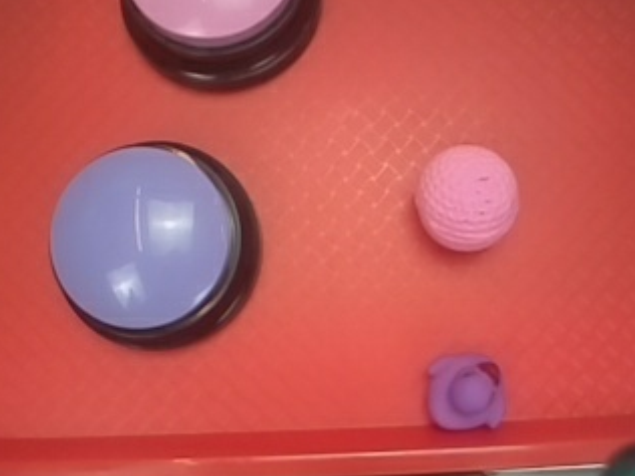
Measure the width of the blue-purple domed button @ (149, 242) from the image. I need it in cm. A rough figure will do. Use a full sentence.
To fit around the blue-purple domed button @ (149, 242), the fingers should spread 8 cm.
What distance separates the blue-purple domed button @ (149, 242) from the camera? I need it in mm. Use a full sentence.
The blue-purple domed button @ (149, 242) appears at a camera distance of 259 mm.
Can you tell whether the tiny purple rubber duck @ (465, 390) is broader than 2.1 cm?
yes
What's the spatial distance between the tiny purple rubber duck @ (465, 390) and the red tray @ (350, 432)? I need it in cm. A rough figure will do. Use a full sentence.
In the real scene, the tiny purple rubber duck @ (465, 390) and the red tray @ (350, 432) are separated by 5 cm, point to point.
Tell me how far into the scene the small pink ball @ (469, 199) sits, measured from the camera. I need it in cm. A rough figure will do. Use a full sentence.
In this image, the depth of the small pink ball @ (469, 199) is roughly 27 cm.
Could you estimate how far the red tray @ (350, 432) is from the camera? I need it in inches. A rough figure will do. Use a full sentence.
The camera is separated from the red tray @ (350, 432) by 11 in.
